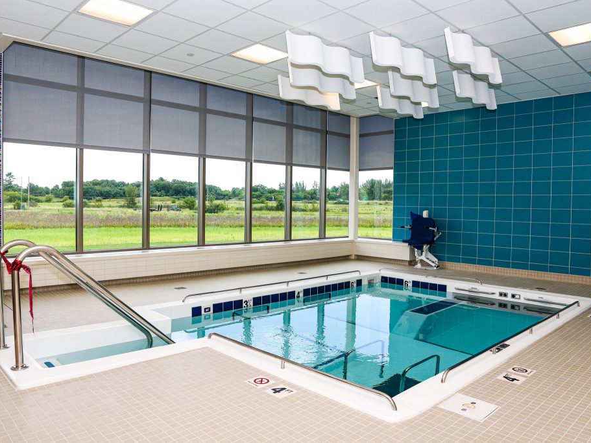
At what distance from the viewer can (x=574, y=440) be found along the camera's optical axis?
2243 mm

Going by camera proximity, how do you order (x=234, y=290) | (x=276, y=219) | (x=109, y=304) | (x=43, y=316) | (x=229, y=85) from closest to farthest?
(x=109, y=304), (x=43, y=316), (x=234, y=290), (x=229, y=85), (x=276, y=219)

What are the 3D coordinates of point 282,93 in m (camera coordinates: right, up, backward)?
(-0.18, 1.73, -5.94)

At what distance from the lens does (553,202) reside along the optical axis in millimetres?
7493

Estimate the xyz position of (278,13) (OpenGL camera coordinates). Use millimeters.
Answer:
(-167, 2053, -4353)

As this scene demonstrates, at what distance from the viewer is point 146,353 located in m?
3.25

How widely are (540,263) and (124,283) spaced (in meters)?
6.79

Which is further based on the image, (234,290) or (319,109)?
(319,109)

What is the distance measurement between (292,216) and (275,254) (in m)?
1.22

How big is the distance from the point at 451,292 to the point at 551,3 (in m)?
4.32

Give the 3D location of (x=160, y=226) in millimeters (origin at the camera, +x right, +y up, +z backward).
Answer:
(-2183, -74, -7085)

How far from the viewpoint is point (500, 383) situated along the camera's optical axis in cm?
296

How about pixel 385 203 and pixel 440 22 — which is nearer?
pixel 440 22

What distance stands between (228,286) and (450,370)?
3842mm

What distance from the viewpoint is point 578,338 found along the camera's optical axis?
4072mm

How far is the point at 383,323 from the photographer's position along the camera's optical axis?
5.56m

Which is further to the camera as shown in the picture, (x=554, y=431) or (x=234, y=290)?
(x=234, y=290)

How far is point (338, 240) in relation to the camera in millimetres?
9431

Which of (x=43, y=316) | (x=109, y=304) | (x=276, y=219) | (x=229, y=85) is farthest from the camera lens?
(x=276, y=219)

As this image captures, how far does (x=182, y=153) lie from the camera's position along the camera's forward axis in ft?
23.5

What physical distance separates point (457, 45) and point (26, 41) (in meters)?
4.93

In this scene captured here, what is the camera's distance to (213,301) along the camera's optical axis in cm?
545

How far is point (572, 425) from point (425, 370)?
5.83 ft
